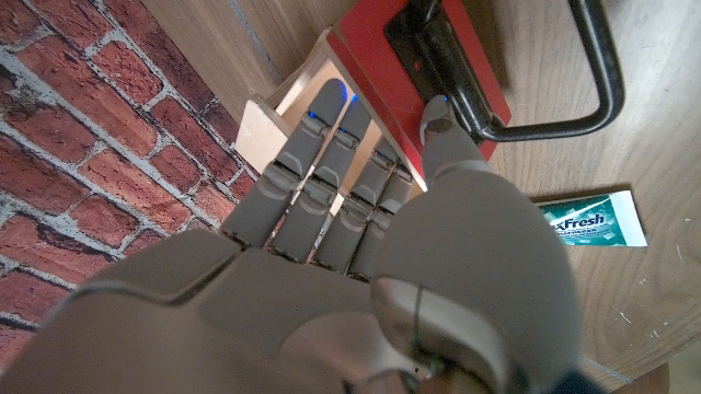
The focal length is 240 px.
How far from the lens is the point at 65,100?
382 millimetres

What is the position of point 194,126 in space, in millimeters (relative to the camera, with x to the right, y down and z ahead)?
(-335, -152, 508)

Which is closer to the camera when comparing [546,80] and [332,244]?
[332,244]

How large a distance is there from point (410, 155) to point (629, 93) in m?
0.146

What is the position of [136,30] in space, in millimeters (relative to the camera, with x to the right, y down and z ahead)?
(-374, -277, 417)

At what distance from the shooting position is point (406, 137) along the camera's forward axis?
0.115m

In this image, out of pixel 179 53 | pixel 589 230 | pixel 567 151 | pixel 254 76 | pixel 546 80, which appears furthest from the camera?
pixel 179 53

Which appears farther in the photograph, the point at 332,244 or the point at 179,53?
the point at 179,53

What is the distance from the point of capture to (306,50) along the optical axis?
0.899 feet

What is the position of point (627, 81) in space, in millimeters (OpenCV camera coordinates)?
(160, -67, 144)

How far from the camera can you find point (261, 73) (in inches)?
14.10

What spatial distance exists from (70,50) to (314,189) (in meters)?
0.539

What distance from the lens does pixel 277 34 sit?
0.280 meters

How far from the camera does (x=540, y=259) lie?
0.046m

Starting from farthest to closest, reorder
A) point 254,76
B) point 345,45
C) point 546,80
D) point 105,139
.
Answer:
1. point 105,139
2. point 254,76
3. point 546,80
4. point 345,45

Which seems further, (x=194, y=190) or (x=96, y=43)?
(x=194, y=190)

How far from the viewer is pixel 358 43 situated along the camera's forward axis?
0.349 feet

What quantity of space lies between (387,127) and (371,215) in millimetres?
40

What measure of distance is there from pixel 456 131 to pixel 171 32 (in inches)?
21.75

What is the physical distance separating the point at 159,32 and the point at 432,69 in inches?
21.62

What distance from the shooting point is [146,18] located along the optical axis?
1.380 feet

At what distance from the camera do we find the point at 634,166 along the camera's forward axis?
172mm
